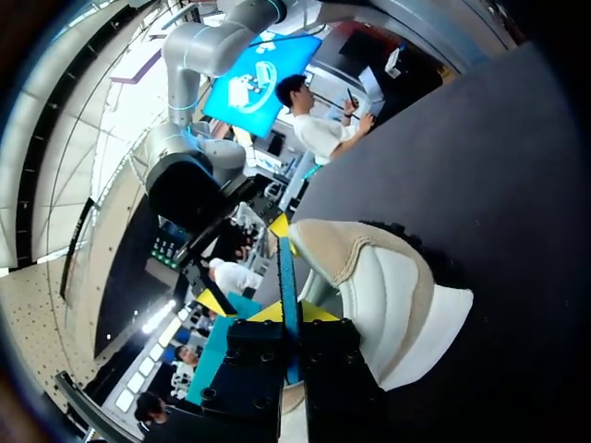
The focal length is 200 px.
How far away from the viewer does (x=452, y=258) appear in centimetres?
11.5

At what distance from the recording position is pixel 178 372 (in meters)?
3.415

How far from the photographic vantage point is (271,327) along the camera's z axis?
77mm

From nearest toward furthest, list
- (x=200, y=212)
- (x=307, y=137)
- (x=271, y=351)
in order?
1. (x=271, y=351)
2. (x=200, y=212)
3. (x=307, y=137)

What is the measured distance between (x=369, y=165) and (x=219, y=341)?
1.750 feet

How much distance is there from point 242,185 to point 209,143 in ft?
0.683

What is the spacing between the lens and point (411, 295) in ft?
0.258

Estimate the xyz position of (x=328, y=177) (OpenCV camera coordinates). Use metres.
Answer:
(0.122, -0.170, 0.667)

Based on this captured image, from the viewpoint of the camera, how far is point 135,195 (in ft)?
13.216

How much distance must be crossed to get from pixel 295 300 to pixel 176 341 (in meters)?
6.052

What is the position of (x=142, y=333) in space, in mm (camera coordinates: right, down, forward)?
(-4431, 3161, 3776)

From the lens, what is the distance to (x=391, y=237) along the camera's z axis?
3.72 inches

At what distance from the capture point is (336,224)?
10.0cm

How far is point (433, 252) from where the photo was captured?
138mm

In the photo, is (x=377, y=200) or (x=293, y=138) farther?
(x=293, y=138)

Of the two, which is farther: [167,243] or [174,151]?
[167,243]

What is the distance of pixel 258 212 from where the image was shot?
0.192m

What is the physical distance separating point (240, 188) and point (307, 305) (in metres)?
0.145

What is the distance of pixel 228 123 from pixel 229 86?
341 mm

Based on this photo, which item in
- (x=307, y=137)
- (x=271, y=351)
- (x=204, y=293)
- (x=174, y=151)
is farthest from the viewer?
(x=307, y=137)

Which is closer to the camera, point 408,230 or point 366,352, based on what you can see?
point 366,352

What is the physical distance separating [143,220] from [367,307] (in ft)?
20.688

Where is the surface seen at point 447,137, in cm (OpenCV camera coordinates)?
(18.1, -10.4, 15.9)
